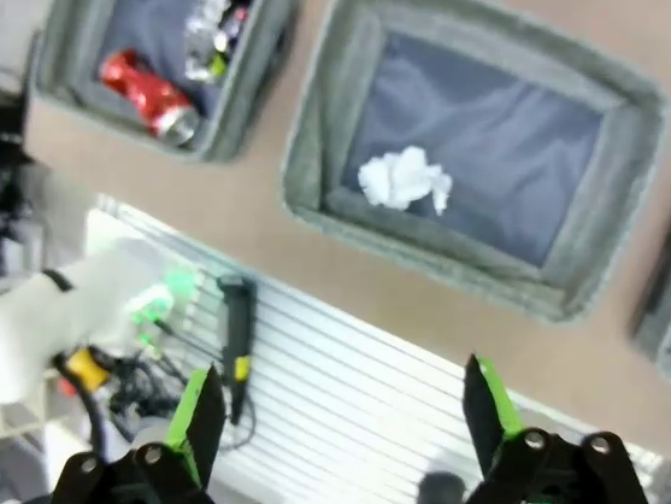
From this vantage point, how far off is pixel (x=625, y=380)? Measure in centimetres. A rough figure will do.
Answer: Looks like 39 centimetres.
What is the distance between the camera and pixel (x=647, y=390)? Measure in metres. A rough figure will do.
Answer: About 0.38 metres.
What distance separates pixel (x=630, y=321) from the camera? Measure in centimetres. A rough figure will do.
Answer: Approximately 38 centimetres.
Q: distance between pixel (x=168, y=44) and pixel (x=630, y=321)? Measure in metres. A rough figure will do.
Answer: I'd say 0.58 metres.
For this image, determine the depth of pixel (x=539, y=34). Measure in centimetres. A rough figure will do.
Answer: Estimated at 30 centimetres.
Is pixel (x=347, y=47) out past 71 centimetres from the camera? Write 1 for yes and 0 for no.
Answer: 0
